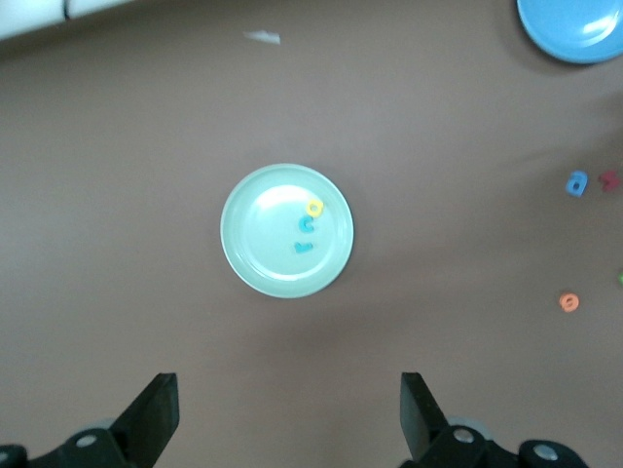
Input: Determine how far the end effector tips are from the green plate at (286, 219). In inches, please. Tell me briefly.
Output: Close to 16.7 inches.
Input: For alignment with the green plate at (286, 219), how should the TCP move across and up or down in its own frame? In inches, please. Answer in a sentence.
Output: The gripper should go 1.3 inches left and 2.1 inches up.
